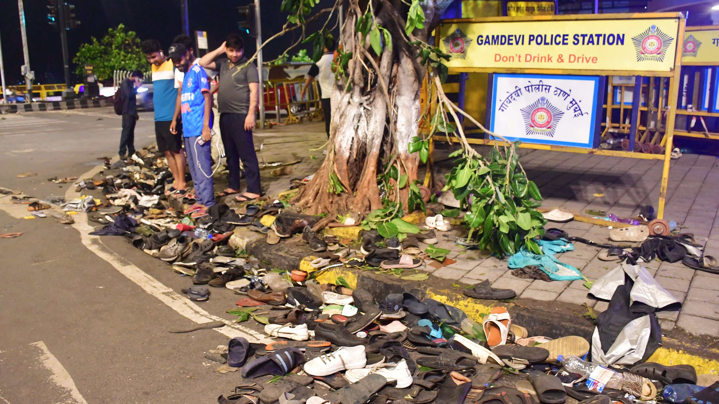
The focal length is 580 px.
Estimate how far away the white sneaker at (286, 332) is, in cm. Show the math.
Edge pixels: (264, 329), (309, 331)
Physical size across the line of sight ≈ 31.8 cm
Size in pixels = √((309 - 264)² + (331 - 329)²) = 45 px
Depth = focal length × physical size / size in pixels = 580 × 31.8 / 45 = 409.9 cm
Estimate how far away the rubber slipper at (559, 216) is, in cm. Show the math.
Edge pixels: (544, 212), (571, 219)
Physical size across the line of sight ≈ 29.6 cm
Size in pixels = √((571 - 544)² + (219 - 212)²) = 28 px
Depth = focal length × physical size / size in pixels = 580 × 29.6 / 28 = 613.1 cm
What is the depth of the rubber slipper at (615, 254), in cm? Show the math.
Edge pixels: (597, 256), (629, 251)
Physical size across the line of sight ≈ 28.2 cm
Size in pixels = √((629 - 597)² + (256 - 251)²) = 32 px
Depth = focal length × physical size / size in pixels = 580 × 28.2 / 32 = 511.1 cm
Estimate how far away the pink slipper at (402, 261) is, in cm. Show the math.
Edge pixels: (380, 262), (422, 261)
Physical size across the line of sight ≈ 36.2 cm
Size in pixels = √((422 - 380)² + (262 - 261)²) = 42 px
Depth = focal length × physical size / size in pixels = 580 × 36.2 / 42 = 499.9 cm
